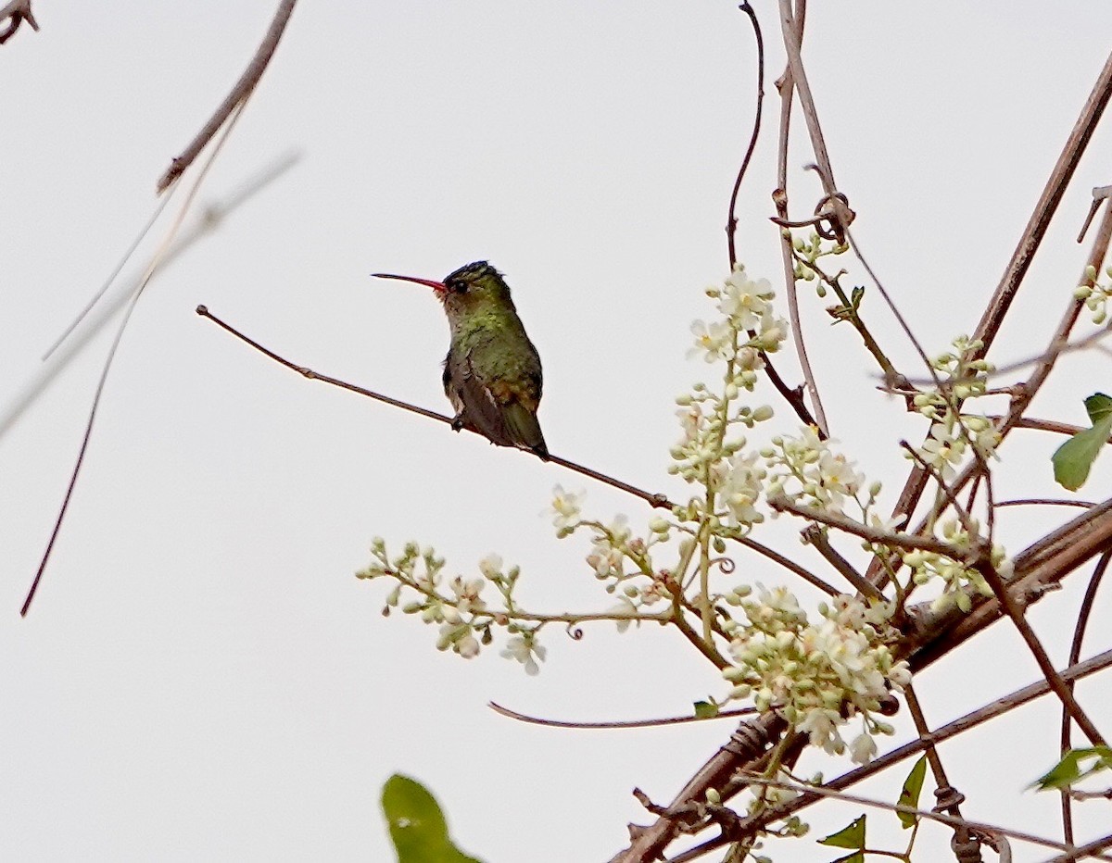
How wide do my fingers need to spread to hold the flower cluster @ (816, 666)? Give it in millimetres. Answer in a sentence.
My estimate is 48 mm.
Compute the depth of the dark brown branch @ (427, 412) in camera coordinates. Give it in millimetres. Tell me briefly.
Roughly 717 mm from the viewpoint.
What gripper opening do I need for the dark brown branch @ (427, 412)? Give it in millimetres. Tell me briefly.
Just about 3 mm.
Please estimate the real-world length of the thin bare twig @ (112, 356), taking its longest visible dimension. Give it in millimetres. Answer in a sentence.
I'd guess 134 mm.
